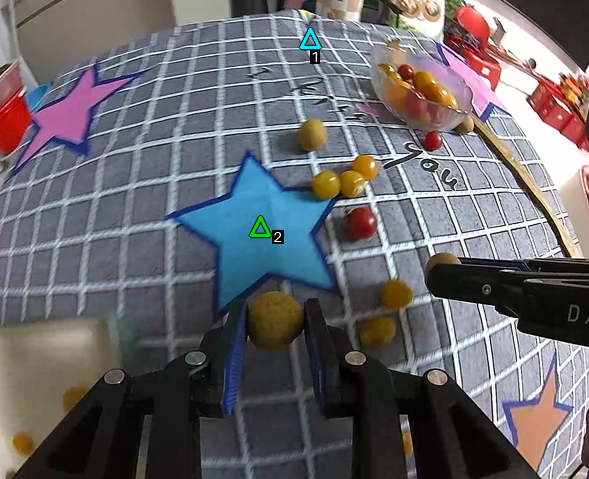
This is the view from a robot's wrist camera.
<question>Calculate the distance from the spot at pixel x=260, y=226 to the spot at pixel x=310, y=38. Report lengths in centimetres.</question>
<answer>32.5</answer>
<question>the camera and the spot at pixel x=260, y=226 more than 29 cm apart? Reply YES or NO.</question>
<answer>NO</answer>
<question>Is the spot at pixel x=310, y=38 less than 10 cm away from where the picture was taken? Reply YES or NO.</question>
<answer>NO</answer>
